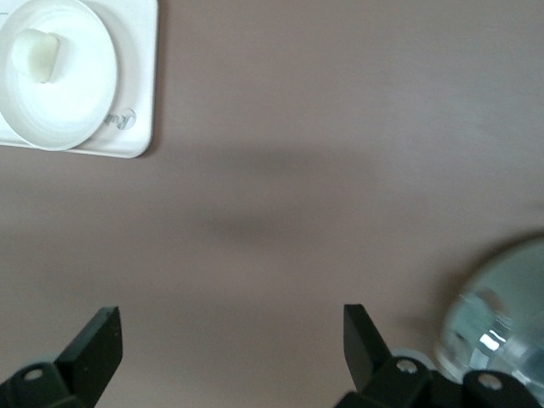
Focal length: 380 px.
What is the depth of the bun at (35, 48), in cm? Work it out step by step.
Actual span ≈ 6.0 cm
Edges: (28, 78), (40, 31)
Span in the image = √((40 − 28)² + (78 − 31)²) = 49 px
Depth = focal length × actual span ÷ span in the image = 380 × 6.0 ÷ 49 = 46.5 cm
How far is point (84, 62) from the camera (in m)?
0.492
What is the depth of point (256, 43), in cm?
43.4
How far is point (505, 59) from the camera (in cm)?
36.9
